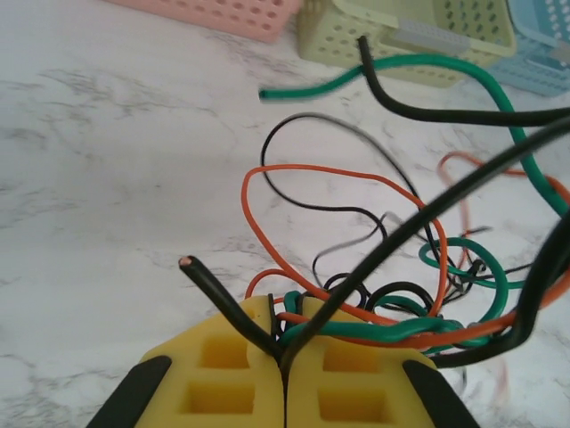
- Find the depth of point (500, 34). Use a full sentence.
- The camera is separated from point (500, 34) by 0.349m.
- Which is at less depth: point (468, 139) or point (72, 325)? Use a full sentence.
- Of point (72, 325) and point (468, 139), the one nearer the lens is point (72, 325).
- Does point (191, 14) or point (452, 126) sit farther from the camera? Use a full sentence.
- From the camera's viewpoint, the farther of point (191, 14) and point (452, 126) is point (452, 126).
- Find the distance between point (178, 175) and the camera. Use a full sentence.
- The range from the camera to point (178, 175) is 0.277m.
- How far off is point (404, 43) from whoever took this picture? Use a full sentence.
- From the look of it, point (404, 43) is 0.316m from the camera.
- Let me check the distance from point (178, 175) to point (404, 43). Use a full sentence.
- Point (404, 43) lies at a distance from point (178, 175) of about 0.235m.
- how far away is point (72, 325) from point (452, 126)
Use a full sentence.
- distance from point (452, 126) to point (72, 325) is roughly 0.418m
